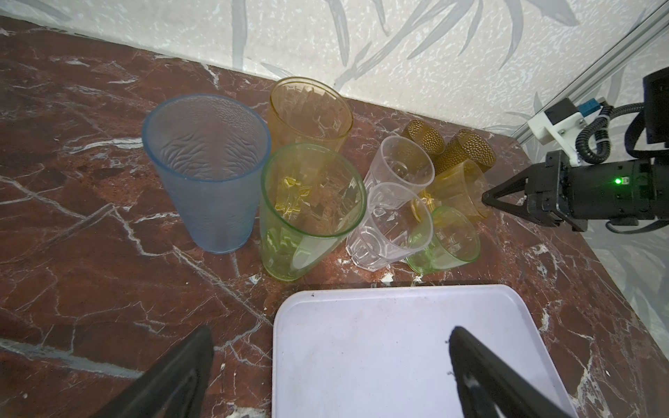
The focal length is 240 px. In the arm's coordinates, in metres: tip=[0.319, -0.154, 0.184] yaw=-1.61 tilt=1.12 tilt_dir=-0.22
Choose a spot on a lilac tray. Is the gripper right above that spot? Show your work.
Lilac tray: pixel (398, 344)
Where the gripper would land: (273, 365)
Offset right in the picture ≈ 0.145 m
Offset up in the picture ≈ 0.023 m
Picture right, in the arm's axes = (cos(yaw), sin(yaw)) = (cos(-1.61), sin(-1.61)) = (-0.039, -0.999)
Picture up, in the arm's axes = (-sin(yaw), cos(yaw)) = (0.999, -0.039)
Move = offset right · picture right + offset up · picture up = 0.145 · (-0.039, -0.999) + 0.023 · (0.999, -0.039) = (0.017, -0.146) m
Target = tip + move = (0.319, -0.154) + (0.017, -0.146) = (0.336, -0.300) m
Distance to move = √(0.017² + (-0.146)²) = 0.147 m
Lined up (within 0.02 m)? 0.147 ≥ 0.02, so no
